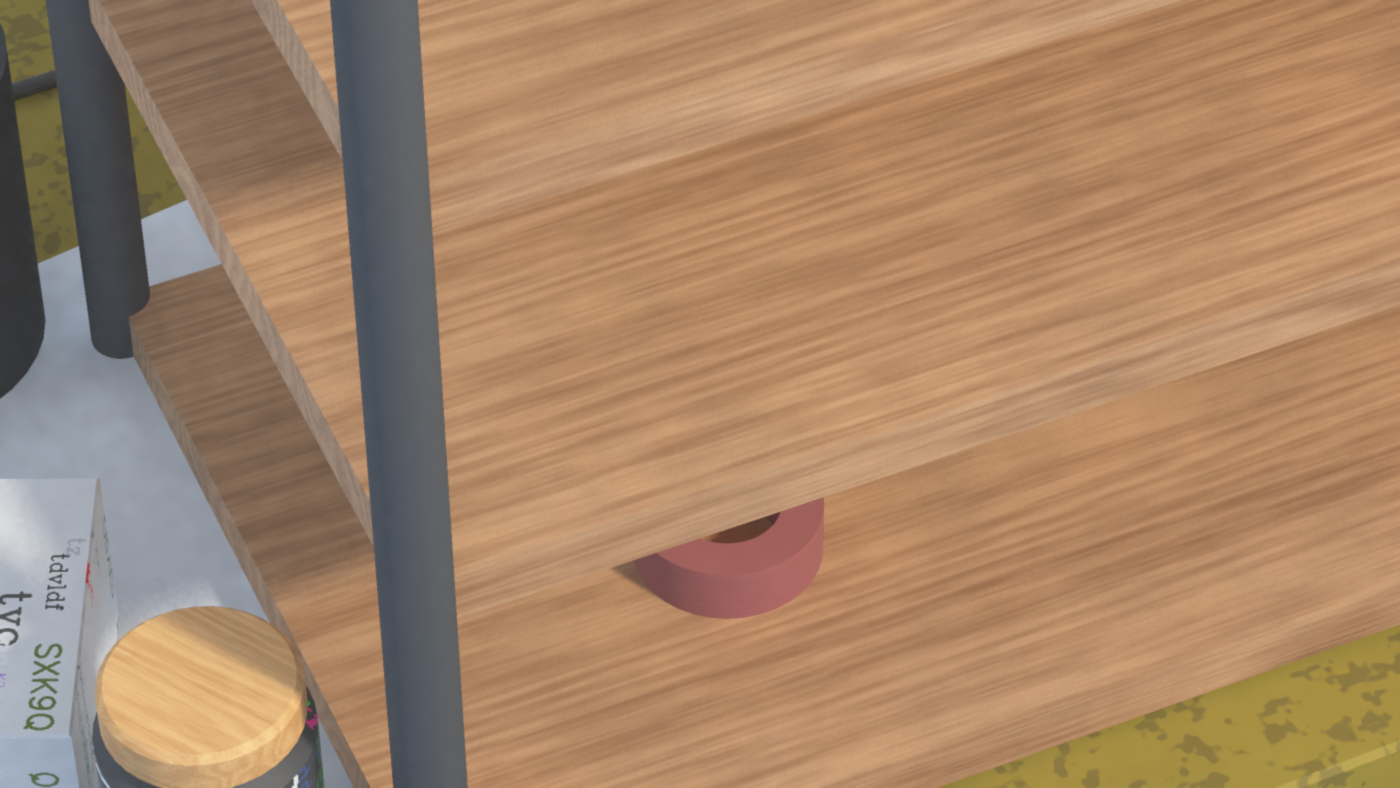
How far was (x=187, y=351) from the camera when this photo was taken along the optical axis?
5.051 ft

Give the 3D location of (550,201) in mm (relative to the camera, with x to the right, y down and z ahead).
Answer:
(-41, -53, 1383)

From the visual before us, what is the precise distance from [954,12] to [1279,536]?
0.309 metres

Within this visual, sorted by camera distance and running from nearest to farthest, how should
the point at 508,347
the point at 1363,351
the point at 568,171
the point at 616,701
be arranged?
the point at 568,171
the point at 508,347
the point at 616,701
the point at 1363,351

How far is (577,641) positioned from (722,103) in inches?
11.25

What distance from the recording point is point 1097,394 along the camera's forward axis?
1.349 m

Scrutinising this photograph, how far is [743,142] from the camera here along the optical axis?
1.399 m

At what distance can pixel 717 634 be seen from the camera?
4.785ft

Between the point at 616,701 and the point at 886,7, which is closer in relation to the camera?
the point at 886,7

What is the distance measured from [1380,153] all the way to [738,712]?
0.792ft

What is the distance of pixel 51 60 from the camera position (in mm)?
1661

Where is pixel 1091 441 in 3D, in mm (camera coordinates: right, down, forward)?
(118, 14, 1511)

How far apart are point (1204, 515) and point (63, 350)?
1.177 ft

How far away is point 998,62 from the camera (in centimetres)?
142.1

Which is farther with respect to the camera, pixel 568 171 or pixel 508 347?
pixel 508 347

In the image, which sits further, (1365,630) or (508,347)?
(1365,630)

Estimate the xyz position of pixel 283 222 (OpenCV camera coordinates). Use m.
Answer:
(-0.114, -0.047, 1.378)

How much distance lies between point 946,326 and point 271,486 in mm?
250

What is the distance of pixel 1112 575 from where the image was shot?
1.473 m

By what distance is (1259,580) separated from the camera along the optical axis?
4.828ft

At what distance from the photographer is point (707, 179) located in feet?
4.556

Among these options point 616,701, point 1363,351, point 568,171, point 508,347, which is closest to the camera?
point 568,171

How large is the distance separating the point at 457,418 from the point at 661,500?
0.062m
